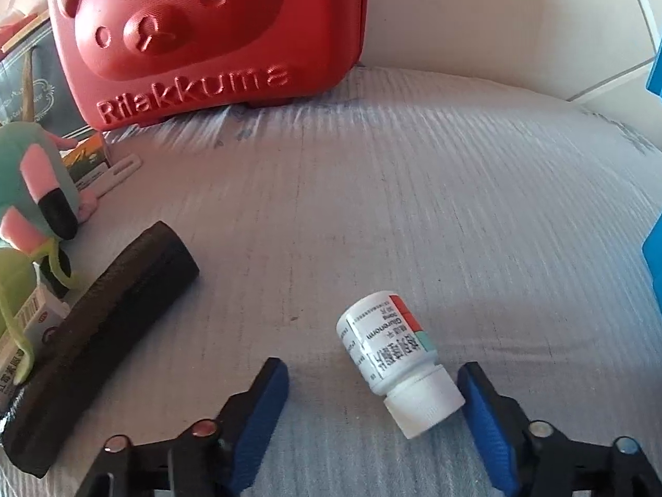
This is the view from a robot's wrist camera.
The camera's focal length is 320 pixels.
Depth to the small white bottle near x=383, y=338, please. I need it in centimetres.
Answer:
Along the camera's viewing axis, the small white bottle near x=383, y=338 is 10.8 cm out.
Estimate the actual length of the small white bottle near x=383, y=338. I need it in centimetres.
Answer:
The length of the small white bottle near x=383, y=338 is about 5.1 cm.
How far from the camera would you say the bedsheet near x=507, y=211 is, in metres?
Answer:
In camera coordinates, the bedsheet near x=507, y=211 has a depth of 0.186 m.
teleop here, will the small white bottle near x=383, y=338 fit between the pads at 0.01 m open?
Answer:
no
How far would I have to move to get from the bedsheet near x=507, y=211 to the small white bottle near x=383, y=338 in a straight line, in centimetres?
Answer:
The distance separating the bedsheet near x=507, y=211 and the small white bottle near x=383, y=338 is roughly 13.0 cm.
